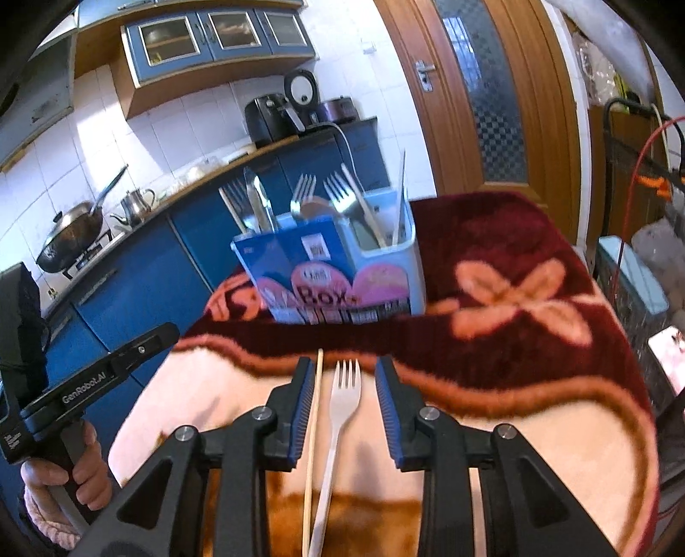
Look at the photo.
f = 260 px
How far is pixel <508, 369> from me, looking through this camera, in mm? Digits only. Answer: 170
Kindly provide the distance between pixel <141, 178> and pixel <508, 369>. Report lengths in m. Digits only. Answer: 1.381
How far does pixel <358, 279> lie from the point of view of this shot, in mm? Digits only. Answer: 237
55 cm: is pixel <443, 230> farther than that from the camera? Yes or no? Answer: No.
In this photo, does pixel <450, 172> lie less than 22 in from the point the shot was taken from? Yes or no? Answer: No.
